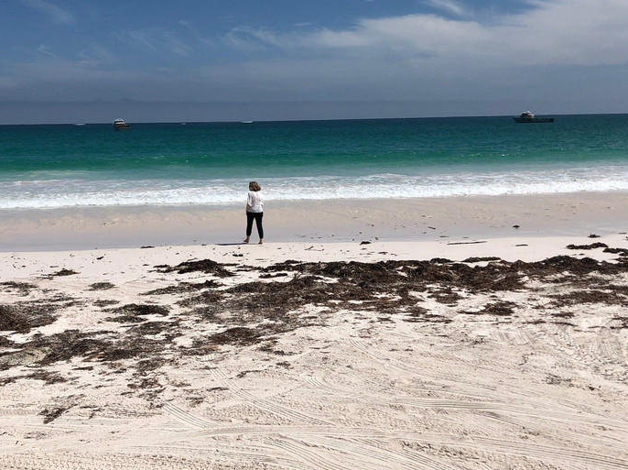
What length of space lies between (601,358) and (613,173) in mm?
22698

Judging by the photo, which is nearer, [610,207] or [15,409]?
[15,409]

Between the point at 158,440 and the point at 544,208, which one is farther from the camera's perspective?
the point at 544,208

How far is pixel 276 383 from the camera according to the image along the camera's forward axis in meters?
5.26

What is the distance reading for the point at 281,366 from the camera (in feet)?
18.6

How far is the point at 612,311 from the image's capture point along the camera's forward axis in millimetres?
7336

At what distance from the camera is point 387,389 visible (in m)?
5.14

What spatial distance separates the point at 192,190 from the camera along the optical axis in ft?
72.4

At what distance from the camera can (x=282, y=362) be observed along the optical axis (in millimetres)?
5755

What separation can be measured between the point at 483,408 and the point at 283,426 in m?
1.65

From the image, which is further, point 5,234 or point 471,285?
point 5,234

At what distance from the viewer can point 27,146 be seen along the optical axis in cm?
5197

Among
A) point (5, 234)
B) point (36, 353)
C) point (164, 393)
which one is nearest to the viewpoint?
point (164, 393)

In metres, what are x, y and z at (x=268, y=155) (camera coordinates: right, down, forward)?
(-3.10, -5.38, 38.69)

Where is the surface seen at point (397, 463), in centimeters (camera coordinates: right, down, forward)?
(57, 158, 405)

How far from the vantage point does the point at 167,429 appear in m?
4.45

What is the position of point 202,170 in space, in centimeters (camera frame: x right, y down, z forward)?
(-584, -335, 2976)

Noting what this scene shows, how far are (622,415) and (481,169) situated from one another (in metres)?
24.9

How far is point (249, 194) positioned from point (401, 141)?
45288mm

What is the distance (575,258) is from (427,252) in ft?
8.32

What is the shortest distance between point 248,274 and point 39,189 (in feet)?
53.3

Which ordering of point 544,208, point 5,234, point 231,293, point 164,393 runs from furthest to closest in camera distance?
point 544,208 → point 5,234 → point 231,293 → point 164,393

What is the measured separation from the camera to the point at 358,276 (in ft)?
30.2
